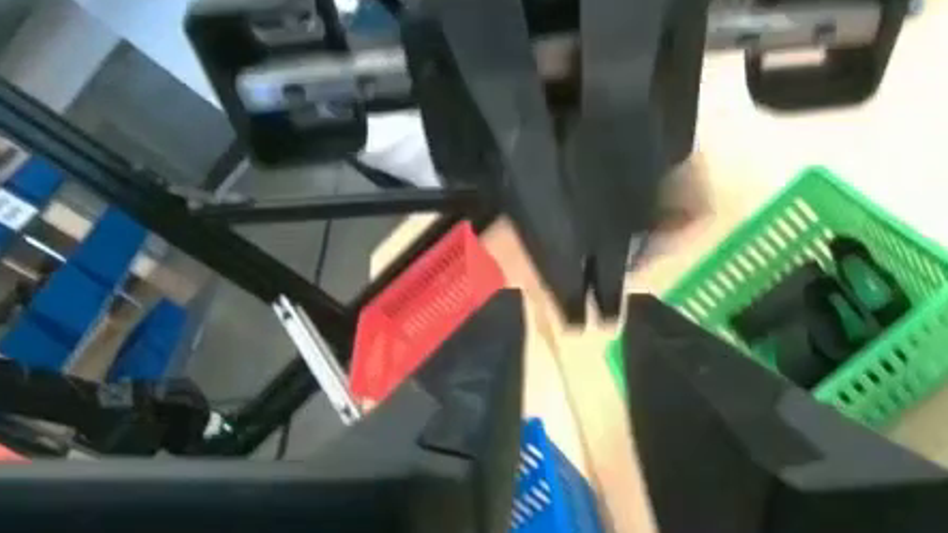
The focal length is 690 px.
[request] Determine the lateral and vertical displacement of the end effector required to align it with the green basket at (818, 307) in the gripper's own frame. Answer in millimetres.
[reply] It's 136mm to the right and 109mm down in the gripper's frame.
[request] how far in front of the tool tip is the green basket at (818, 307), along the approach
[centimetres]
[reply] About 19.7cm, forward only.
